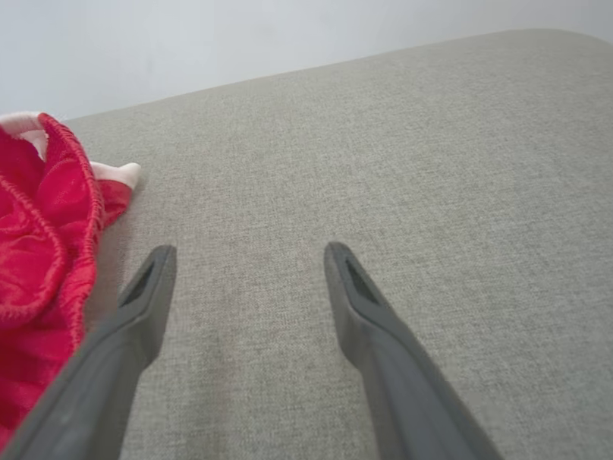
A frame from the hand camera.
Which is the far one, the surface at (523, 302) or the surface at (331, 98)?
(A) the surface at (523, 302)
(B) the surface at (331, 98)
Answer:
B
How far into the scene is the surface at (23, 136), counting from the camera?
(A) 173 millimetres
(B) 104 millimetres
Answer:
A
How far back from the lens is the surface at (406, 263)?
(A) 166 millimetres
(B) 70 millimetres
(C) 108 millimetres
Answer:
A
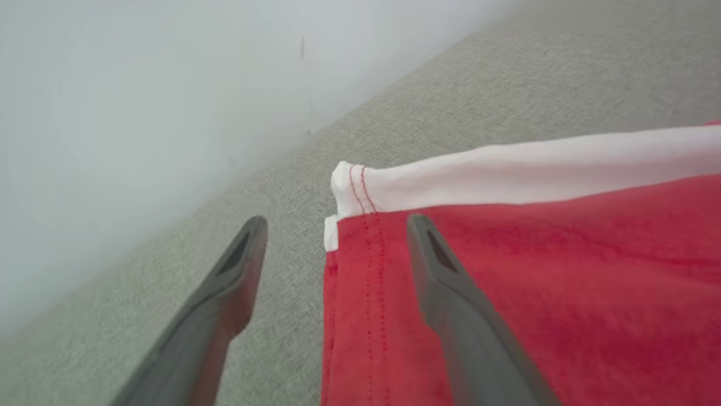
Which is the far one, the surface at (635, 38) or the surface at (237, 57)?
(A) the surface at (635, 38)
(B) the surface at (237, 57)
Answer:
B
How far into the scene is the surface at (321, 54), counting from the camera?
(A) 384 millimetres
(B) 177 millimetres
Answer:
A
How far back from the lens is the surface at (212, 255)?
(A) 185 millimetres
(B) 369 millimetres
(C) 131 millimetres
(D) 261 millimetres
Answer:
A
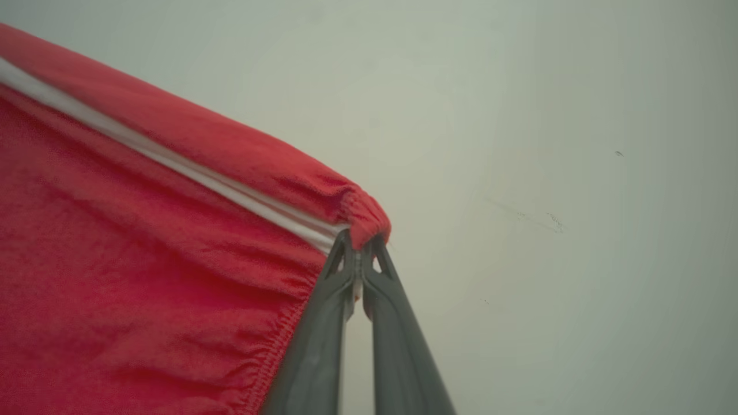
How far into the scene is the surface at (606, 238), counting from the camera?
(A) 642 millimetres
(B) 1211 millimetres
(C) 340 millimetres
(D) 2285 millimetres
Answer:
C
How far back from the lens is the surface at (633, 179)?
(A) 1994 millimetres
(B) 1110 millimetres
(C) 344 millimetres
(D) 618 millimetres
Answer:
C
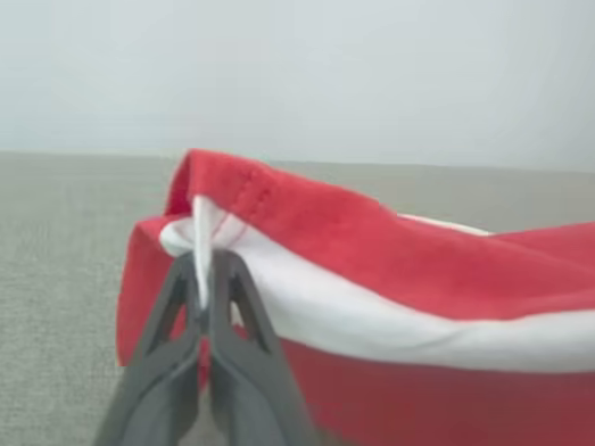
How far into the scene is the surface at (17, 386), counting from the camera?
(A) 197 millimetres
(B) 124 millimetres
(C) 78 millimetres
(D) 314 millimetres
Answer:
A
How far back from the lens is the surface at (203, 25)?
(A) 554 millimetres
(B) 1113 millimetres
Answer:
A
